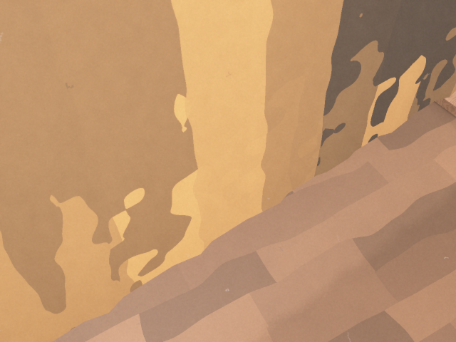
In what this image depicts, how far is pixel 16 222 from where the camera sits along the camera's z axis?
175 millimetres

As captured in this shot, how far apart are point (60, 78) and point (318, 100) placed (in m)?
0.13

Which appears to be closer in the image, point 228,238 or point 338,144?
point 338,144

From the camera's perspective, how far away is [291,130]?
9.58 inches

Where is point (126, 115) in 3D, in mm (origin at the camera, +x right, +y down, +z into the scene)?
(-34, -19, 174)

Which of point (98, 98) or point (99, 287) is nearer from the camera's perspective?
point (98, 98)

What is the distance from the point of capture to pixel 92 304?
0.769 feet

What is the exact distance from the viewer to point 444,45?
28.8 centimetres

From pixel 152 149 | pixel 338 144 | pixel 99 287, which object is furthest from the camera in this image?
pixel 338 144

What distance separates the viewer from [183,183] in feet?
0.71

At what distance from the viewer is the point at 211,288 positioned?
0.32 metres

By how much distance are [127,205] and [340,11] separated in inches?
4.61

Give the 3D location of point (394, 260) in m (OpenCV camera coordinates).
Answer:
(0.107, 0.057, 0.330)

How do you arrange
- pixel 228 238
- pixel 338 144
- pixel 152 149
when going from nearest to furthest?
pixel 152 149 → pixel 338 144 → pixel 228 238

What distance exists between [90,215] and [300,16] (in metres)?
0.11

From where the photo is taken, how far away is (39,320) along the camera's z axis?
22.0 centimetres

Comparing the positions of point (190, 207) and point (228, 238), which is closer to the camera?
point (190, 207)

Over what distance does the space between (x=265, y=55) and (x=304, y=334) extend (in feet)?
0.58

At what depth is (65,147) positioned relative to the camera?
166 mm

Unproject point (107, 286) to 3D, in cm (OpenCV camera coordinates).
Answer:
(-5.4, 5.2, 23.2)

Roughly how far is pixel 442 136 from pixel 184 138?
0.27m

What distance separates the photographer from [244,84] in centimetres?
20.2

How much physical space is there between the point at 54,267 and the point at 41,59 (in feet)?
0.31
